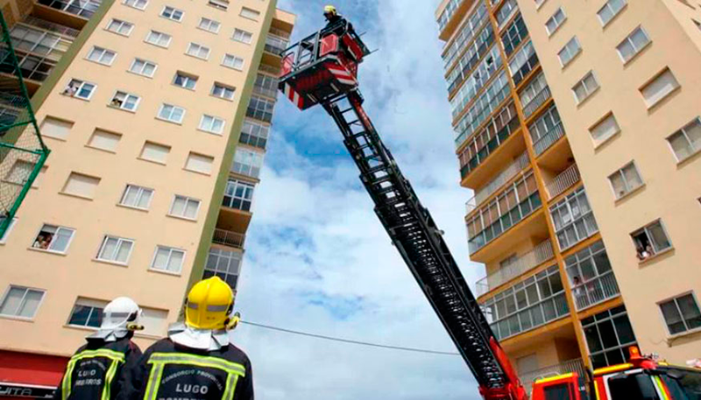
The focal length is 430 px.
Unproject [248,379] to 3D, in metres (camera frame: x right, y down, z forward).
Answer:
(-0.77, 1.36, 3.24)

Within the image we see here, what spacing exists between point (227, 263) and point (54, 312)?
833 cm

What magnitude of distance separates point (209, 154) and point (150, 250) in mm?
6296

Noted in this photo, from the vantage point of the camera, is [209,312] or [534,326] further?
[534,326]

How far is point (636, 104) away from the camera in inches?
678

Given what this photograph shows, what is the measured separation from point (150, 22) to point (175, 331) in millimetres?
29902

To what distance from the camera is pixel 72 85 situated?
2317 centimetres

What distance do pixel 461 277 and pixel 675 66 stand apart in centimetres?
1159

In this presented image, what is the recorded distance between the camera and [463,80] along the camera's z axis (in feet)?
105

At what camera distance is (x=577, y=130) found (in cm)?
1975

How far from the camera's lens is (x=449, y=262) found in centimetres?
1442

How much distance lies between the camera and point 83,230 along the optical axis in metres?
18.8

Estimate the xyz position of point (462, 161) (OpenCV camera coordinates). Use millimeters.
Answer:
(7645, -2638, 29297)

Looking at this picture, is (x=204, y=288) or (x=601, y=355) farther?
(x=601, y=355)

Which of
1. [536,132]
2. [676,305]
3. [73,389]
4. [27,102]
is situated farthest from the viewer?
[536,132]

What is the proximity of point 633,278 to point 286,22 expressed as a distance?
31848 millimetres

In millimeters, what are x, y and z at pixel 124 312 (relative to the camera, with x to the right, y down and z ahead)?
(-2363, 1175, 4484)

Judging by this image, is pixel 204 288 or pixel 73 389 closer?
pixel 204 288

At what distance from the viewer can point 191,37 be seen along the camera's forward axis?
92.4 feet

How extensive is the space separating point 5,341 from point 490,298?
21.5m

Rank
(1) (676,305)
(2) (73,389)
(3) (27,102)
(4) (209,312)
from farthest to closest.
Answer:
1. (1) (676,305)
2. (3) (27,102)
3. (2) (73,389)
4. (4) (209,312)

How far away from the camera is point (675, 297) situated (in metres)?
14.0

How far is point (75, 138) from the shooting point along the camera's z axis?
21.2 m
